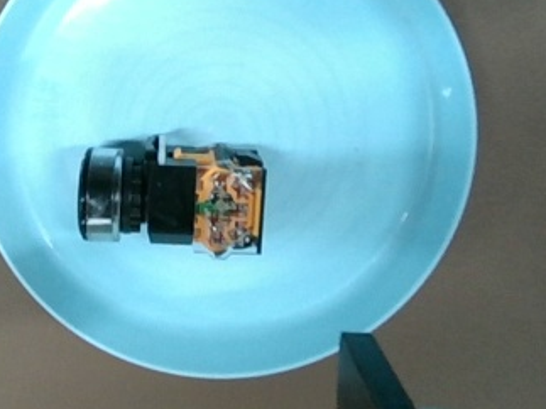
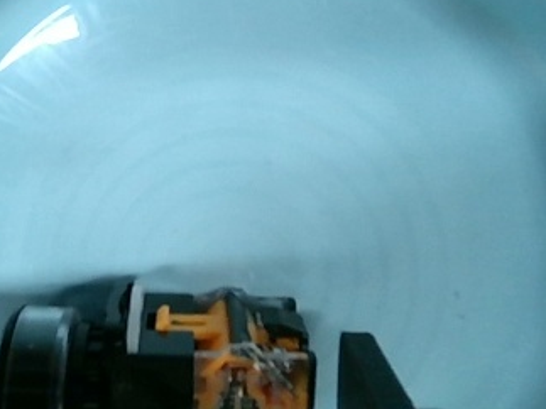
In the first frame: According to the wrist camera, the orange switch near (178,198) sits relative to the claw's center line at 2.9 centimetres up.
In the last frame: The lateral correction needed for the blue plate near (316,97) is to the right.
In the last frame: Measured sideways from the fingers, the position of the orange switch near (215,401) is 1.6 centimetres to the right.
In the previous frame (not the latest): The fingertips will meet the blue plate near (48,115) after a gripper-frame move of 4.4 centimetres to the left, 5.6 centimetres up and 9.7 centimetres forward.
